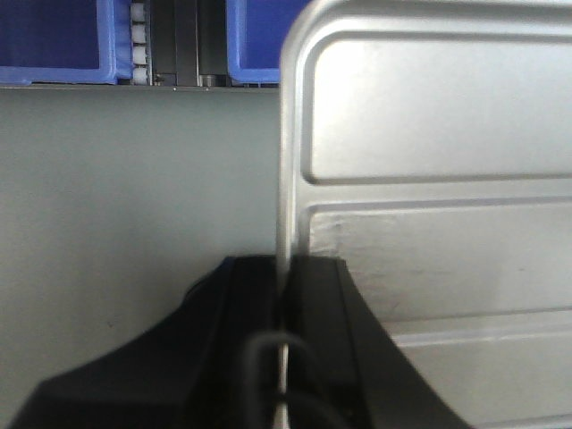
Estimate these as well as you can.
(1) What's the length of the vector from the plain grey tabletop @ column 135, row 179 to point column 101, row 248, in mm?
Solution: 162 millimeters.
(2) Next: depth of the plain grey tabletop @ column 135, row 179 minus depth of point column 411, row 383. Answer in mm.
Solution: 863 millimeters.
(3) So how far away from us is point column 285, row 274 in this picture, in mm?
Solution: 110 millimeters.
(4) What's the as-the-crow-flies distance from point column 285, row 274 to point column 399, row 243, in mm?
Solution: 42 millimeters.
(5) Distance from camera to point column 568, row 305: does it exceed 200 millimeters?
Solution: No.
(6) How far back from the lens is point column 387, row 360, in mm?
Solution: 72 millimeters.
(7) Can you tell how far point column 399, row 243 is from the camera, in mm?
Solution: 133 millimeters.
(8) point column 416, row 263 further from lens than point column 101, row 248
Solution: No.
